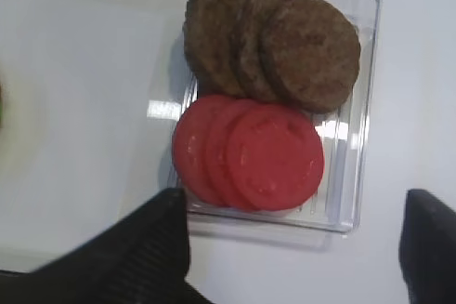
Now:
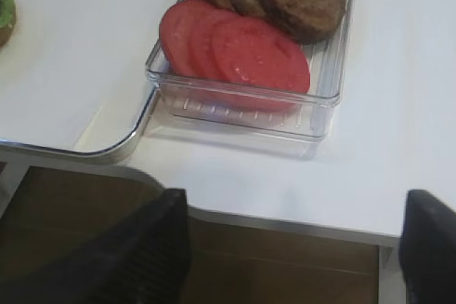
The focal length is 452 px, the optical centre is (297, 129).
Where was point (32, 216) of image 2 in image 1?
hidden
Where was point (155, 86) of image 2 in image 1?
hidden
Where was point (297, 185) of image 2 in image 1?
[314, 280]
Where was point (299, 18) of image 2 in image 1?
[313, 103]
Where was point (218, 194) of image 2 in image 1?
[243, 295]
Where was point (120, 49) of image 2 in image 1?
[123, 123]
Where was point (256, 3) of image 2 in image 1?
[267, 88]
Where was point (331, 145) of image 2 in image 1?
[343, 233]
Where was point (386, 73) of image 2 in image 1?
[399, 138]
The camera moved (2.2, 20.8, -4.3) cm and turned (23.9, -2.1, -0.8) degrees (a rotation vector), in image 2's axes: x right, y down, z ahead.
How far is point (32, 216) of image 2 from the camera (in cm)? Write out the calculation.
Match in image 1: hidden, so can't triangulate
Estimated depth ~ 113.3 cm
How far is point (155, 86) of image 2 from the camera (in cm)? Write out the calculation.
Match in image 1: hidden, so can't triangulate
Estimated depth ~ 32.5 cm
